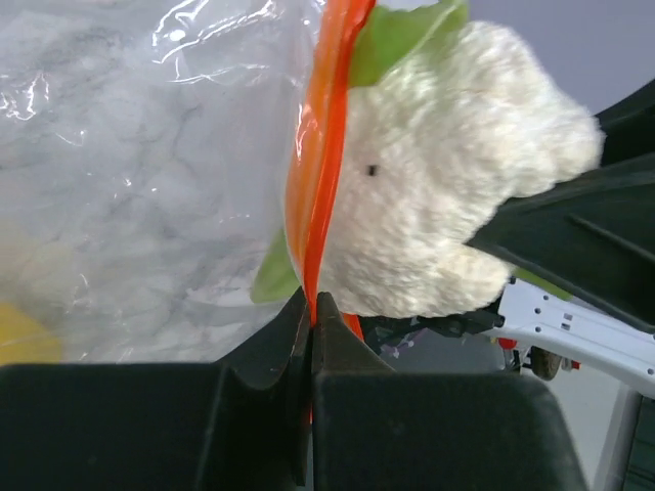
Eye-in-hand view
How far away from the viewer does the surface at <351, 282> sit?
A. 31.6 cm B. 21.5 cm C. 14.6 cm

C

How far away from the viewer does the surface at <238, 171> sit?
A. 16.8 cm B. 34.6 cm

B

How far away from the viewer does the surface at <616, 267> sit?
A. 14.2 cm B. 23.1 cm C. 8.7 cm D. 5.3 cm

A

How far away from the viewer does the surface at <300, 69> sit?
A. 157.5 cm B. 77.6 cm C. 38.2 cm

C

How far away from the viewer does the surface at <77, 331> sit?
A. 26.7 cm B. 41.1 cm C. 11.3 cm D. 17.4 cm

A

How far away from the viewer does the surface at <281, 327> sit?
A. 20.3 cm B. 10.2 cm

B

